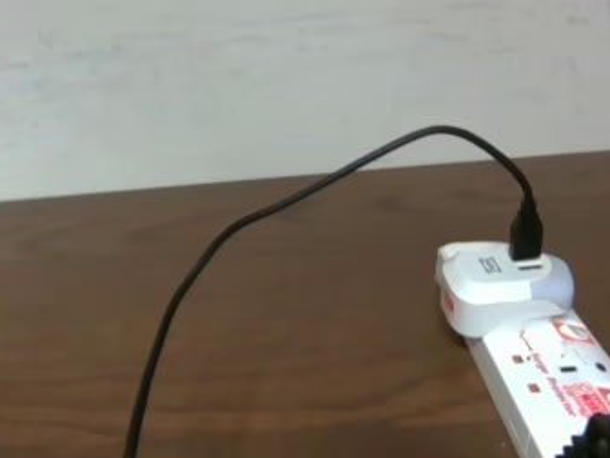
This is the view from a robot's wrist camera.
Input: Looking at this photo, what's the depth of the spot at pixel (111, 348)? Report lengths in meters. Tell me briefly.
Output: Depth: 0.390 metres.
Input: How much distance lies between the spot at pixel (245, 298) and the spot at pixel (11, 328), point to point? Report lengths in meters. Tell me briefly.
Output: Straight line: 0.175 metres.
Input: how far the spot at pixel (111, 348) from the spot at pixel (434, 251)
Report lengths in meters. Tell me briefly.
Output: Somewhere around 0.252 metres.
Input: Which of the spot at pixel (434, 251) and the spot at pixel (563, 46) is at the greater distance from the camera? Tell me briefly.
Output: The spot at pixel (563, 46) lies farther out.
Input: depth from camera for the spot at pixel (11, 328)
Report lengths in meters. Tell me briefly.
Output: 0.418 metres.
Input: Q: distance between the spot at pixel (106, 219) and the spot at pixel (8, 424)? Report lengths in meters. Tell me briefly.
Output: Close to 0.270 metres.
